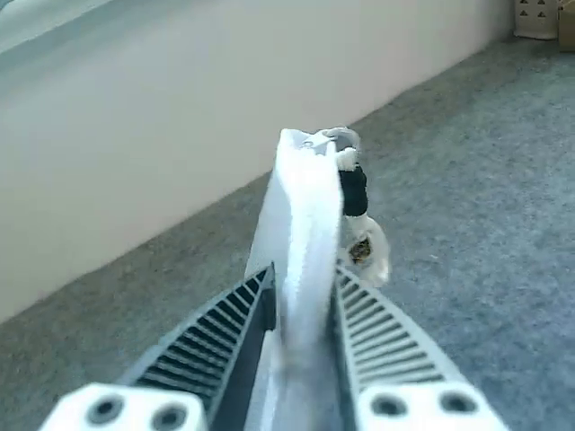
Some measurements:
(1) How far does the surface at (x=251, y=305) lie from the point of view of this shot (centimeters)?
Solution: 12
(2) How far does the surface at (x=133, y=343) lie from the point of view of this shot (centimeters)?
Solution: 37
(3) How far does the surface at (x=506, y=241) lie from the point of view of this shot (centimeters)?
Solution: 32
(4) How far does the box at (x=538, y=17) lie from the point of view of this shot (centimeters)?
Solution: 55
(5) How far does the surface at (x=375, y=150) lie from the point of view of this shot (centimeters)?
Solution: 48
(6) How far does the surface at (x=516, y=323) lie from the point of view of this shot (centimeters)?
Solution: 27
